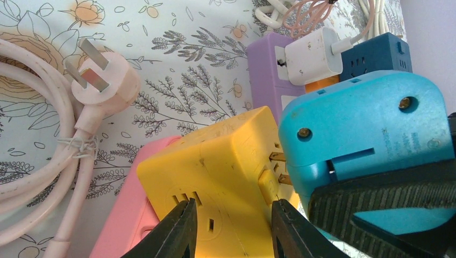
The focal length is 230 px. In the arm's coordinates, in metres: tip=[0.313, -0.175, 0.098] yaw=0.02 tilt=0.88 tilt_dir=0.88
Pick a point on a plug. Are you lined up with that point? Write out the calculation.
Plug: at (106, 83)
Going straight down, the gripper lands at: (232, 212)
Gap right in the image ≈ -0.043 m
Gap up in the image ≈ 0.066 m
Image right, in the arm's axes = (cos(yaw), sin(yaw)) = (cos(0.02), sin(0.02)) = (1.000, 0.020)
Image up, in the arm's axes = (-sin(yaw), cos(yaw)) = (-0.020, 1.000)
Move = gap right × image right + gap up × image up = -0.043 × (1.000, 0.020) + 0.066 × (-0.020, 1.000) = (-0.044, 0.065) m
Goal = tip + move = (0.313, -0.175) + (-0.044, 0.065) = (0.269, -0.110) m
Distance to move = √((-0.044)² + 0.065²) = 0.078 m
Lined up (within 0.02 m)? 0.078 ≥ 0.02, so no
